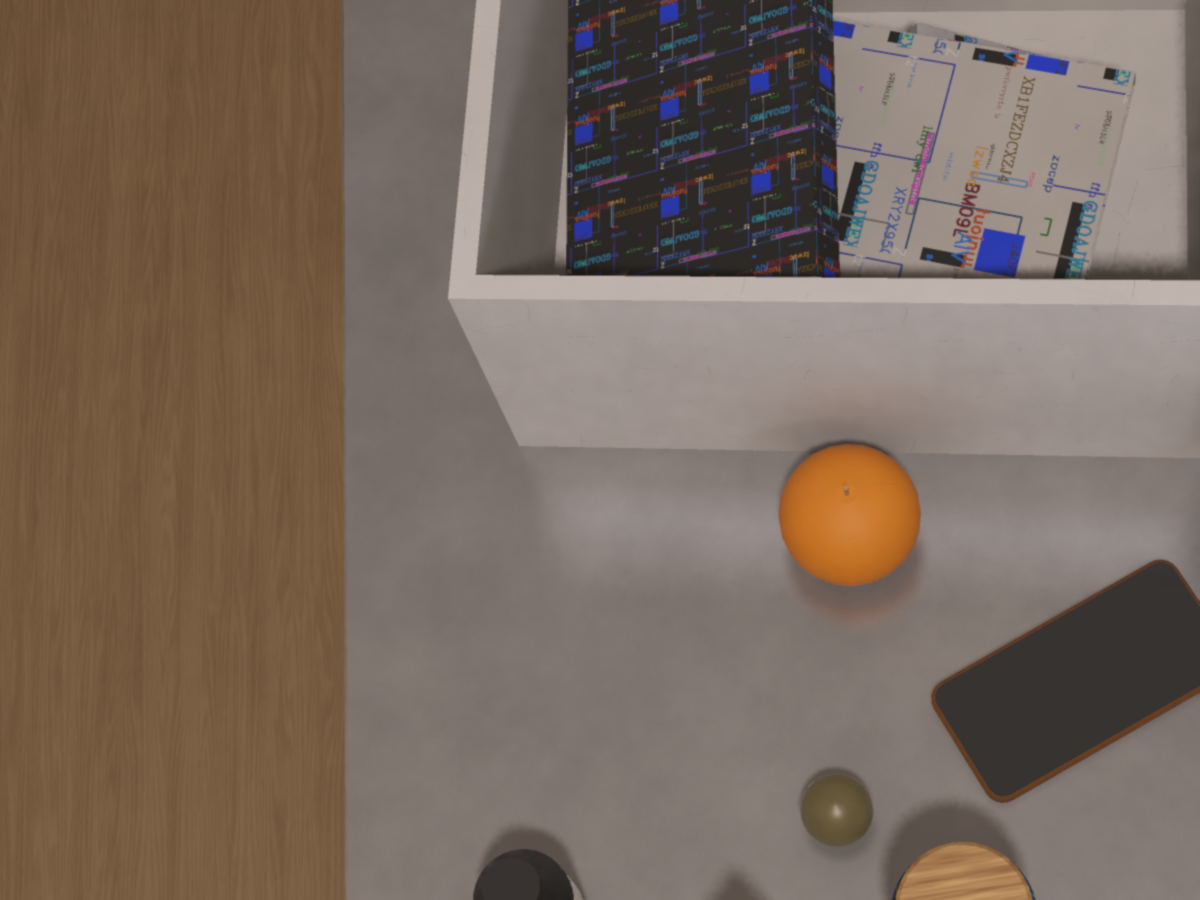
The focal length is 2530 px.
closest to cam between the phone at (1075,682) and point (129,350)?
The phone at (1075,682)
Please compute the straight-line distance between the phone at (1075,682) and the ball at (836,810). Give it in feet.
0.5 ft
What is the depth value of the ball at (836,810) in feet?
4.4 ft
